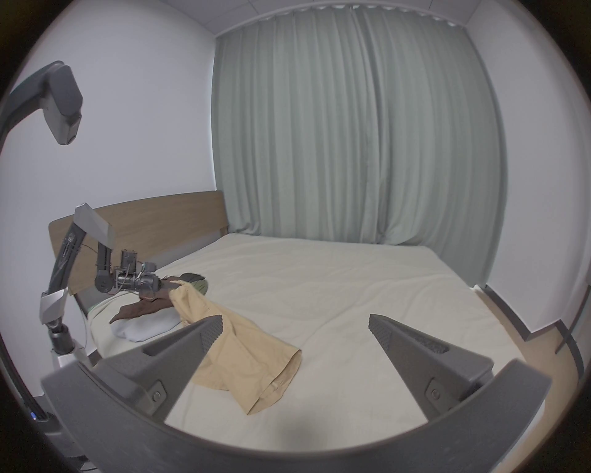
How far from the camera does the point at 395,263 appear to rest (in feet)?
3.045

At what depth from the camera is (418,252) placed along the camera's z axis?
41.51 inches

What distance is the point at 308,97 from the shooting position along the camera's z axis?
1.081 m

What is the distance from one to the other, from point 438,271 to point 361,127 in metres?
1.184

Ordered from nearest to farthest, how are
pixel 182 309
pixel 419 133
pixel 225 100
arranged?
pixel 182 309, pixel 419 133, pixel 225 100

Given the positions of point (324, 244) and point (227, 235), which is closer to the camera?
point (324, 244)

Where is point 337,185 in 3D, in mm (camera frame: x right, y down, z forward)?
(346, -428, 1263)

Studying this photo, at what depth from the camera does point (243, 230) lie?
5.382 feet

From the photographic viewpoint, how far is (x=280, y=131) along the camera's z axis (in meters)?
1.232

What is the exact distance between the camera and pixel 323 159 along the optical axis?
4.018ft

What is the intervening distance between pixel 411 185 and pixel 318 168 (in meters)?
0.765

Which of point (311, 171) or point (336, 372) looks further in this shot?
point (311, 171)

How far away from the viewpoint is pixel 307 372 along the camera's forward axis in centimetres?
35.5

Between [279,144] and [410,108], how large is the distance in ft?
3.710

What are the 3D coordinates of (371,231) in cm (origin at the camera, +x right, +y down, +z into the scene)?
(64.3, -5.0, 126.7)

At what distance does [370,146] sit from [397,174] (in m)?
0.303

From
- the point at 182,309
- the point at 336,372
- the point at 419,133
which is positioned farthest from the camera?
the point at 419,133

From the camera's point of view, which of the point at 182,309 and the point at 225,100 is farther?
the point at 225,100

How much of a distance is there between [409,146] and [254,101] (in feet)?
4.584

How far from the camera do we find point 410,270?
2.735ft

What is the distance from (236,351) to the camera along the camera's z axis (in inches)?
14.70

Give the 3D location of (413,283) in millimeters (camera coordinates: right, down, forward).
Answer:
(618, 243, 701)

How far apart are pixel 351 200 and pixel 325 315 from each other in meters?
1.007
